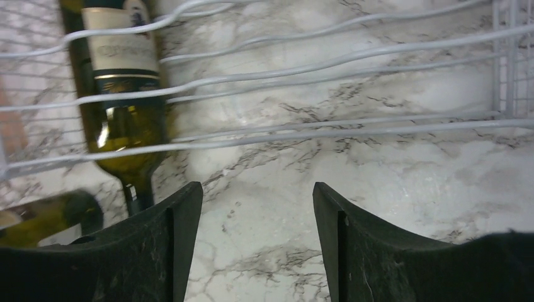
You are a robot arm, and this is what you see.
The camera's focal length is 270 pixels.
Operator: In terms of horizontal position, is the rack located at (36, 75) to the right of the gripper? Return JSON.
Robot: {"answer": false}
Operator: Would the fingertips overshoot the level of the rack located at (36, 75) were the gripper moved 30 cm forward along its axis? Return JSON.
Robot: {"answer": true}
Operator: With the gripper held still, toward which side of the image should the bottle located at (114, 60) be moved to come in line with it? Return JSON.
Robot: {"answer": "right"}
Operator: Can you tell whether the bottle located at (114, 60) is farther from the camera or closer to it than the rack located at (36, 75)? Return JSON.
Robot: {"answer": "closer"}
